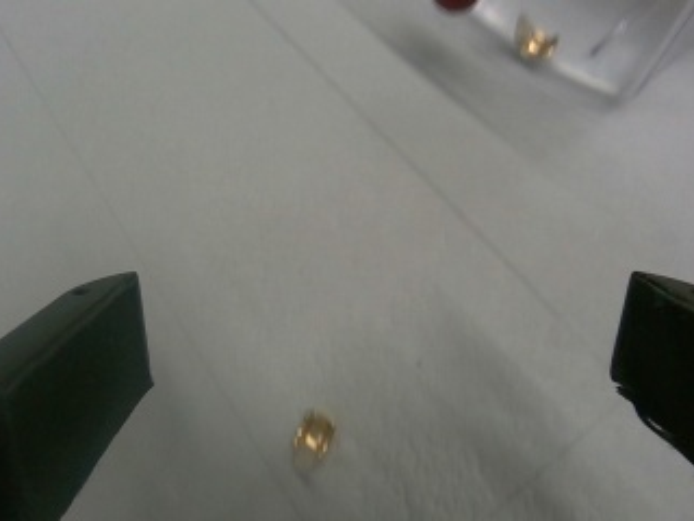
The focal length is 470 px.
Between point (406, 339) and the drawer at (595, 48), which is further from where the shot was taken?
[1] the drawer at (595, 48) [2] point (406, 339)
[1] the drawer at (595, 48)
